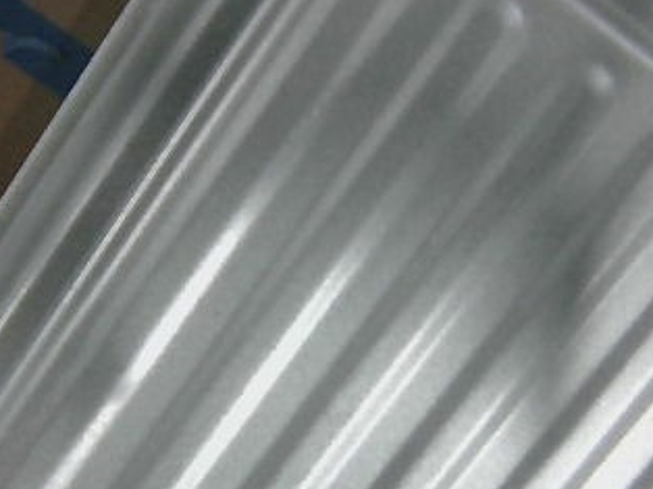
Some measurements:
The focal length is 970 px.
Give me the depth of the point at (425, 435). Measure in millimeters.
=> 182 millimeters
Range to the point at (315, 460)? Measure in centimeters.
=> 18.4 centimeters
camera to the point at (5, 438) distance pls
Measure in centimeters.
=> 18.3 centimeters
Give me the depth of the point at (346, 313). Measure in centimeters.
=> 17.8 centimeters
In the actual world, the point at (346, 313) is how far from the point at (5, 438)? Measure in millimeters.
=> 69 millimeters
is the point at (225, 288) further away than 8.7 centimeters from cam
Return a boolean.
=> true
